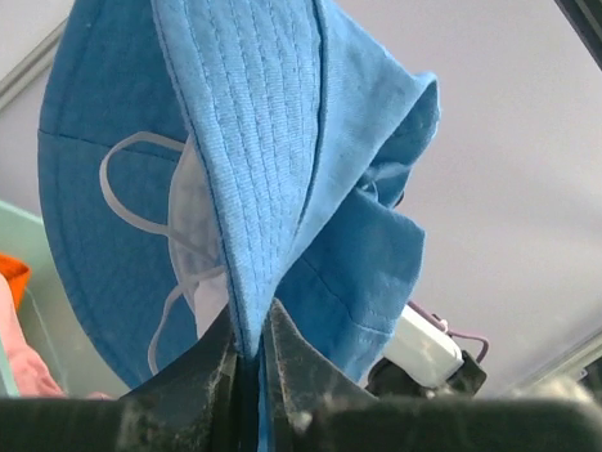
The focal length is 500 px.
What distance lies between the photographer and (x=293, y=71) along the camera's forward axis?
15.4 cm

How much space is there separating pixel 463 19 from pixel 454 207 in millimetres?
320

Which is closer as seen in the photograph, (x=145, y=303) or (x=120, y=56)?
(x=120, y=56)

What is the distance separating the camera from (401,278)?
22.4cm

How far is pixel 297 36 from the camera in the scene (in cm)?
15.6

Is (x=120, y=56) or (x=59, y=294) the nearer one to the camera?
(x=120, y=56)

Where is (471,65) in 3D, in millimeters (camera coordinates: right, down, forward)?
(292, -276, 888)

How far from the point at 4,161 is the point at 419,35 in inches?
30.26

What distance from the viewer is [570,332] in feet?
3.207

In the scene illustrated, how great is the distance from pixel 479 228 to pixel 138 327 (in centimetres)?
82.8

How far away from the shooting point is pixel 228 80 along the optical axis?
13.0 cm

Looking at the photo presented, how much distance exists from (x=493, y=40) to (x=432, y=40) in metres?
0.103

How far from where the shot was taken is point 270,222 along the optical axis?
0.137 m

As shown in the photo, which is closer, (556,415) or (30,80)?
(556,415)

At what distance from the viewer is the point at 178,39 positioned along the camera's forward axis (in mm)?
118

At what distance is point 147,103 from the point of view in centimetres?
18.4

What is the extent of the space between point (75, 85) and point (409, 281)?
0.157m

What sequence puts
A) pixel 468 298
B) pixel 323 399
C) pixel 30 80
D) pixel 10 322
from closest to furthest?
pixel 323 399 → pixel 10 322 → pixel 30 80 → pixel 468 298

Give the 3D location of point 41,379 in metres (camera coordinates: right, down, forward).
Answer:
(-0.292, 0.172, 0.536)

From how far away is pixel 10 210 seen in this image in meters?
0.566

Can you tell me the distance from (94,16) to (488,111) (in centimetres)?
84.6

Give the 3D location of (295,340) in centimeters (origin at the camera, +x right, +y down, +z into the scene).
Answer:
(-0.1, 2.5, 10.8)

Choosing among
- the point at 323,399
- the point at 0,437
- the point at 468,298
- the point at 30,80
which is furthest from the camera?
the point at 468,298
